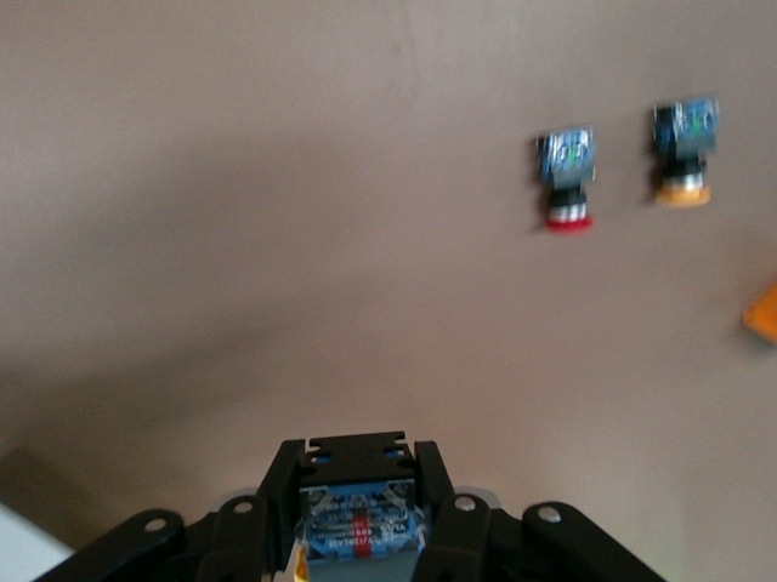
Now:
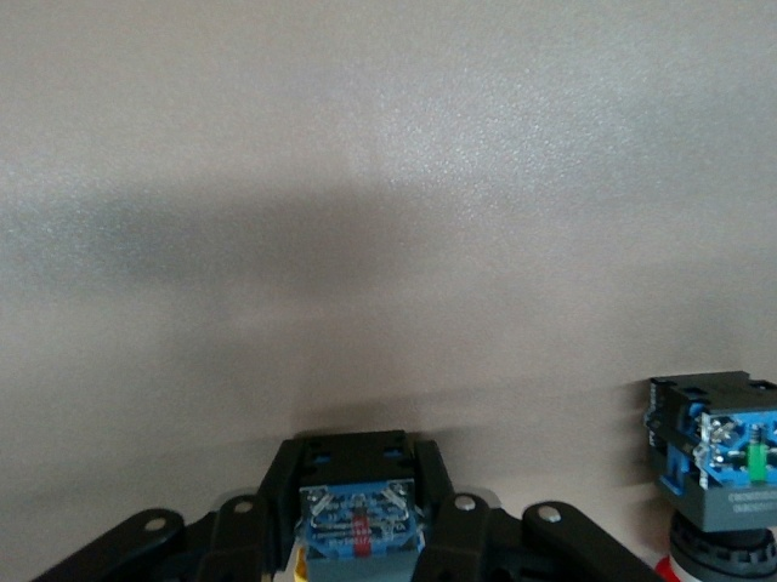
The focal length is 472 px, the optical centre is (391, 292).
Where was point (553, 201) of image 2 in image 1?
[493, 51]
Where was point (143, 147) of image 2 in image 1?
[326, 45]
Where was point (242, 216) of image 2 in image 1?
[367, 71]
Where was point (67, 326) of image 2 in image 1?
[297, 129]
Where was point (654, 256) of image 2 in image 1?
[537, 71]
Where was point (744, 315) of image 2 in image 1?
[577, 95]
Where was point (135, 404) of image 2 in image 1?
[327, 162]
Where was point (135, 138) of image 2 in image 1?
[322, 41]
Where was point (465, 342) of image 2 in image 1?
[462, 118]
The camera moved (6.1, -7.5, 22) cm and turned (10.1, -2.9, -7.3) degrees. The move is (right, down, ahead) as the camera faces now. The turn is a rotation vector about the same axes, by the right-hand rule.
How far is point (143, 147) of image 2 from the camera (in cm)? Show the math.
In image 1: (326, 45)
Lens distortion: small
Without the rotation = (326, 45) rotated by (-10.1, 2.9, 7.3) degrees = (378, 139)
Parallax in x = 378 − 143 = 235 px
Pixels from centre = 378 − 391 = -13 px
Depth = (focal length × move right − pixels from centre × move ahead) / parallax = (472 × 6.1 − (-13) × 22) / 235 = (2879.2 − (-286)) / 235 = 3165.2 / 235 = 13.5 cm
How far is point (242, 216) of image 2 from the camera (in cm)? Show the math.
In image 1: (367, 71)
Lens distortion: small
Without the rotation = (367, 71) rotated by (-10.1, 2.9, 7.3) degrees = (413, 166)
Parallax in x = 413 − 242 = 171 px
Pixels from centre = 413 − 391 = 22 px
Depth = (focal length × move right − pixels from centre × move ahead) / parallax = (472 × 6.1 − 22 × 22) / 171 = (2879.2 − 484) / 171 = 2395.2 / 171 = 14.0 cm
